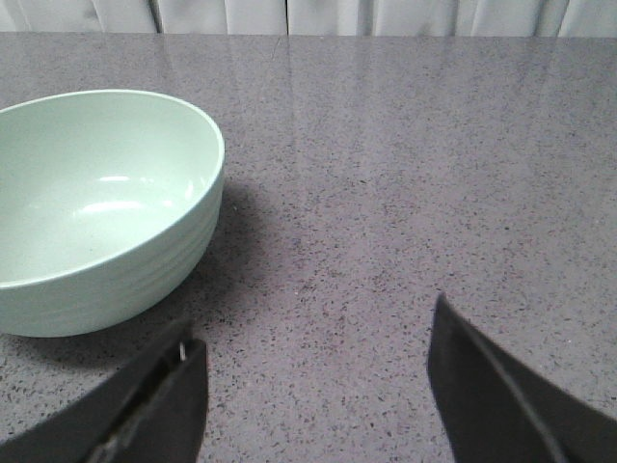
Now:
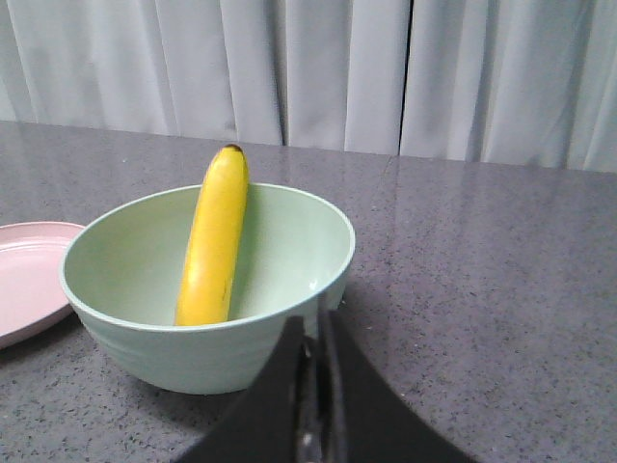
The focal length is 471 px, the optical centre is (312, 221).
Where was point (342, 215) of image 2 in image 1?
[212, 119]
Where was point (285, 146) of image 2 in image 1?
[160, 33]
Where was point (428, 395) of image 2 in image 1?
[320, 290]
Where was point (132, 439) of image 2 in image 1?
[15, 388]
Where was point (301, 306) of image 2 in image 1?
[167, 231]
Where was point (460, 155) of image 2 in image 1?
[351, 30]
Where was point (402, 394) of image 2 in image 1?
[295, 292]
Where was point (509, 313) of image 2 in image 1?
[397, 196]
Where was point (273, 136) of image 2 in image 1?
[144, 22]
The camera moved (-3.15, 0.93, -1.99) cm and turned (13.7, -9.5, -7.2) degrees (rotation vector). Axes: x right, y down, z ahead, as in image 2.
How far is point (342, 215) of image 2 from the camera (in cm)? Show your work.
Match in image 1: (212, 119)
Lens distortion: small
With the camera's turn undone = (212, 119) rotated by (-13.7, 9.5, 7.2) degrees = (299, 228)
Disparity in x = 299 - 342 = -43 px
Pixels from centre = 299 - 312 = -13 px
Depth = (focal length * move right - pixels from centre * move ahead) / disparity = (471 * (-3.15) - (-13) * (-1.99)) / (-43) = (-1483.65 - 25.87) / (-43) = -1509.52 / (-43) = 35.1 cm
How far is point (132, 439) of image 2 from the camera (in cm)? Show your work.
Match in image 1: (15, 388)
Lens distortion: small
With the camera's turn undone = (15, 388) rotated by (-13.7, 9.5, 7.2) degrees = (65, 469)
Disparity in x = 65 - 132 = -67 px
Pixels from centre = 65 - 312 = -247 px
Depth = (focal length * move right - pixels from centre * move ahead) / disparity = (471 * (-3.15) - (-247) * (-1.99)) / (-67) = (-1483.65 - 491.53) / (-67) = -1975.18 / (-67) = 29.5 cm
